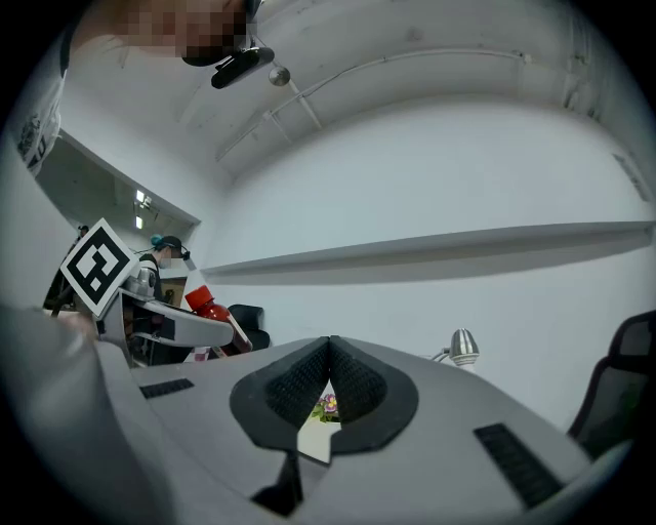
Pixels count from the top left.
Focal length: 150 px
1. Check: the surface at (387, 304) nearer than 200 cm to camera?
yes
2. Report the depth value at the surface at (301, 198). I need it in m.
1.140 m
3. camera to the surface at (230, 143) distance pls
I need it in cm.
183.6 cm
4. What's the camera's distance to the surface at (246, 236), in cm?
133.3 cm
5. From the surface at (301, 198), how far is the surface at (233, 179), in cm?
209.3 cm
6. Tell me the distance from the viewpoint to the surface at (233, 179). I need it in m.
2.295 m
